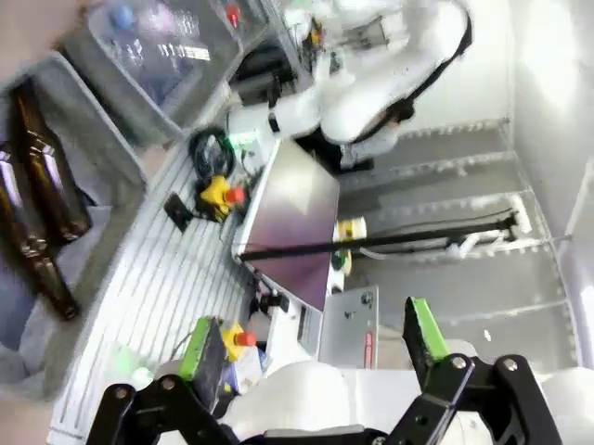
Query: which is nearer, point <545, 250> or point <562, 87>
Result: point <562, 87>
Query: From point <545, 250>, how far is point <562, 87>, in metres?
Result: about 1.5 meters
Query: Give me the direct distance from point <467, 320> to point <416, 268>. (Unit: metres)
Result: about 0.7 meters
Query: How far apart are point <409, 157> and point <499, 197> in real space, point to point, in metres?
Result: about 1.1 meters
